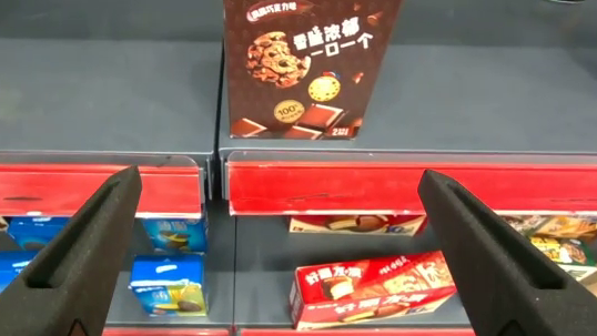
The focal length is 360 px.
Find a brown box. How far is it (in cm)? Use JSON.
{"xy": [306, 37], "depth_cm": 19.7}
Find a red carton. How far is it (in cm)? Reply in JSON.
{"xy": [348, 292], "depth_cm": 49.9}
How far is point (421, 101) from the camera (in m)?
0.286
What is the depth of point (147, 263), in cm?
49.9
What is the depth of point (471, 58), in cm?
32.2
